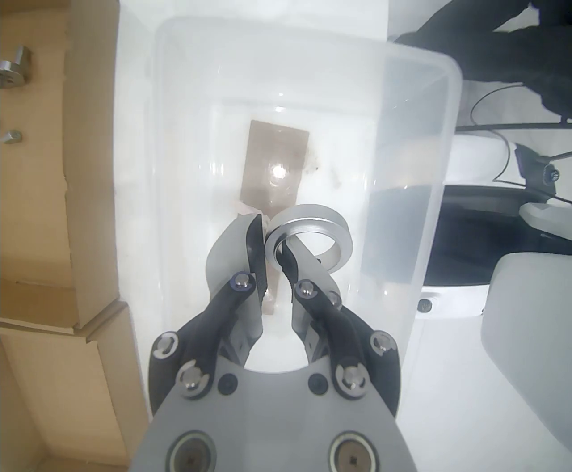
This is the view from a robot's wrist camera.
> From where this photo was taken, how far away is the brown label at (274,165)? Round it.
approx. 0.23 m
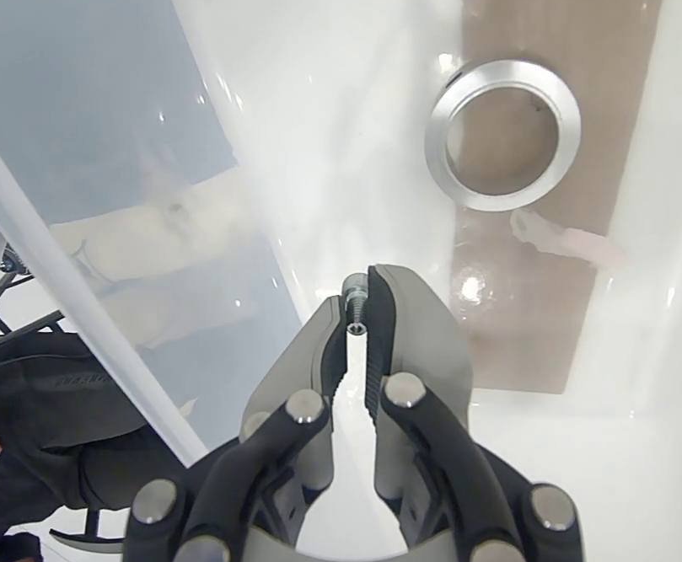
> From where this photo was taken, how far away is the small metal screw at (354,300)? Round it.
approx. 0.12 m
